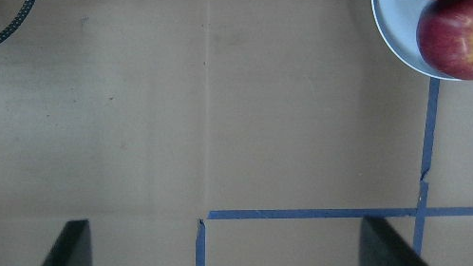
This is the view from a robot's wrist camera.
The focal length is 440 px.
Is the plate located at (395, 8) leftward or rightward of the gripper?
Right, judging by the image.
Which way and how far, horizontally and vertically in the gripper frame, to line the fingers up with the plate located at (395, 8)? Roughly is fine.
The gripper should go 19 centimeters right and 9 centimeters up.
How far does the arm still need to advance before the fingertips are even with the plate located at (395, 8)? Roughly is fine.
Approximately 28 centimeters.
